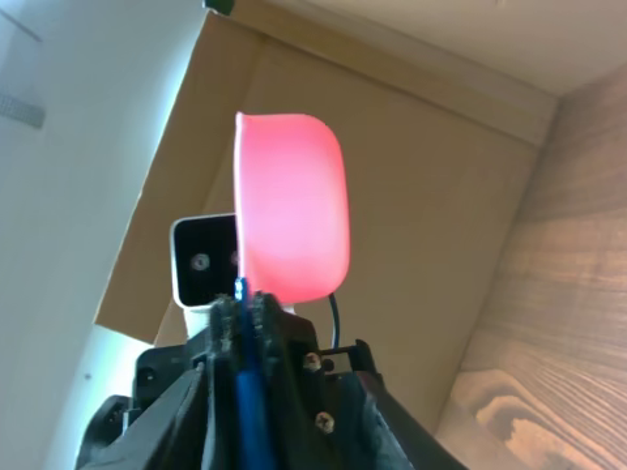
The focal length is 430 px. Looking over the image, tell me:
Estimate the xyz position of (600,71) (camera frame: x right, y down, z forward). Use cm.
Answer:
(49.2, -28.3, 76.5)

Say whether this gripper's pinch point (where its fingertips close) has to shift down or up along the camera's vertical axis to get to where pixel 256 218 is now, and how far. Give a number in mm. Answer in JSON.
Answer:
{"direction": "up", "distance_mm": 40}

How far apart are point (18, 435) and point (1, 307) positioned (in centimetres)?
70.5

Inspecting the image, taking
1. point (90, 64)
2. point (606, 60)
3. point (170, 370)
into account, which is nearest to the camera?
point (170, 370)

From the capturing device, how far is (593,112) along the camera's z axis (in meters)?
0.763

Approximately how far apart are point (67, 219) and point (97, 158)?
363 mm

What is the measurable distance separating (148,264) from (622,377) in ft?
2.617

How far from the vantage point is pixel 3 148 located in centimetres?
210.5

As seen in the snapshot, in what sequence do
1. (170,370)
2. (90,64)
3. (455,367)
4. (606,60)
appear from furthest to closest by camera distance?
(90,64)
(455,367)
(606,60)
(170,370)

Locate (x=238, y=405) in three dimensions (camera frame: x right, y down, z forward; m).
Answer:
(-0.016, 0.036, 0.087)

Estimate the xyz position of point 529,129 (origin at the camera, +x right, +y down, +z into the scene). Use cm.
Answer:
(42.8, -20.9, 87.5)

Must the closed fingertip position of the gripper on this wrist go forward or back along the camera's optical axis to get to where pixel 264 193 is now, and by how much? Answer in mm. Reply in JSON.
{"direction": "forward", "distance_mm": 37}

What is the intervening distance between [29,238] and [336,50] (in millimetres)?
2043

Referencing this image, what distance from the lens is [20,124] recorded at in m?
2.108

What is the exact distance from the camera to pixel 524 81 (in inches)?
34.15

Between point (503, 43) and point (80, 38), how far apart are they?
2.168 meters

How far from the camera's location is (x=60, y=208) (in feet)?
6.987

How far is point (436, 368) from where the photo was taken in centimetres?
86.9

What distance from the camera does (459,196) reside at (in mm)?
870

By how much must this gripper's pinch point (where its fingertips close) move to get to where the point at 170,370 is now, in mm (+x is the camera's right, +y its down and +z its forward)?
(-47, 17, 64)

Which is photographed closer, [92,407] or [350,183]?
[350,183]

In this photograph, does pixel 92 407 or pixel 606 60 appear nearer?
pixel 606 60

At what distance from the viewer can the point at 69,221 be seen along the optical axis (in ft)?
7.002

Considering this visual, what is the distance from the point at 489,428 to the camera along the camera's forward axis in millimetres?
714

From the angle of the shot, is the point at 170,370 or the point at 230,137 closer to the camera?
the point at 170,370

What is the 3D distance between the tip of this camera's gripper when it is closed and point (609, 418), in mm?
576

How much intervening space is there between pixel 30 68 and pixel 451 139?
89.20 inches
